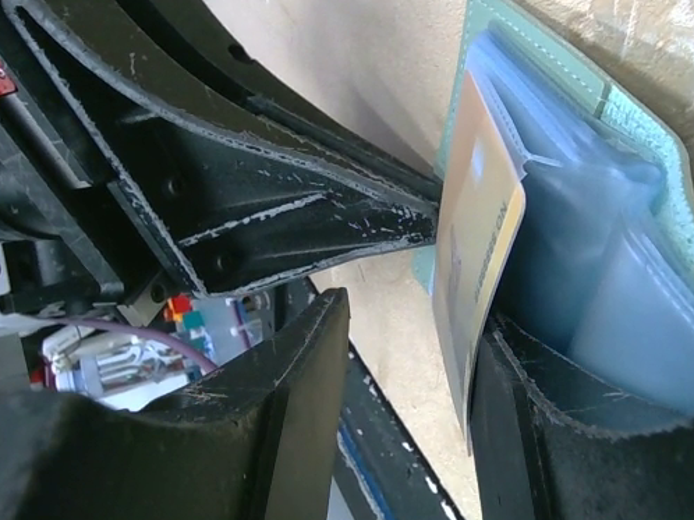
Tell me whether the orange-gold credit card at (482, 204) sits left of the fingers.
nope
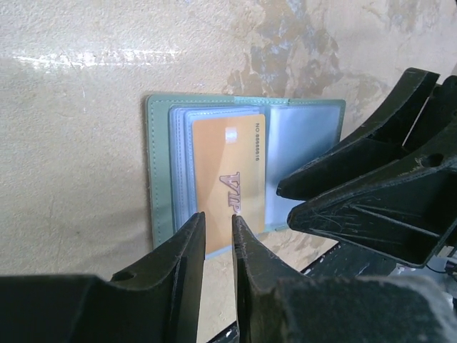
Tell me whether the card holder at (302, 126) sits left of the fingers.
nope
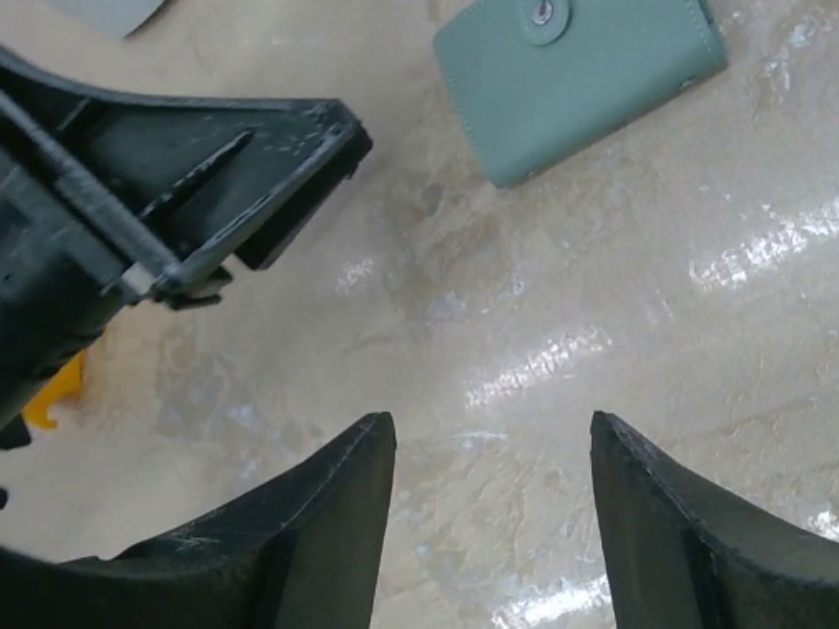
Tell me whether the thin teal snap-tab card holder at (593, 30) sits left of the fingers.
nope
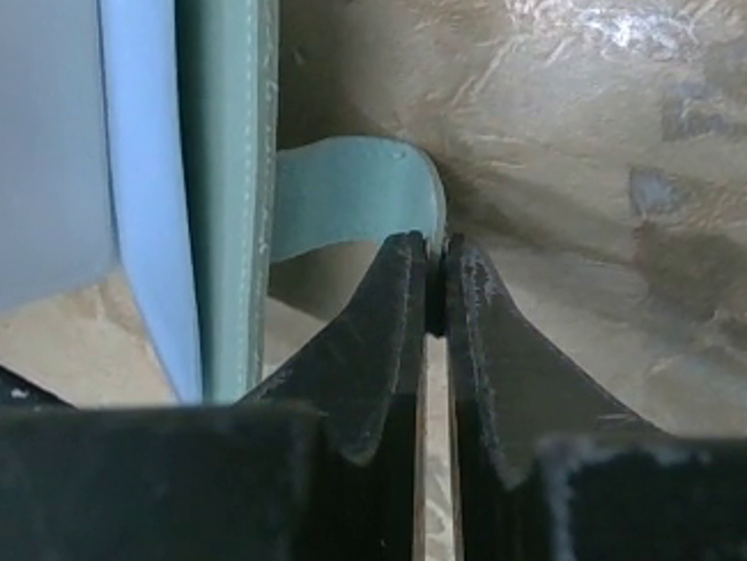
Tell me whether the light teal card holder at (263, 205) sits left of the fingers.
yep
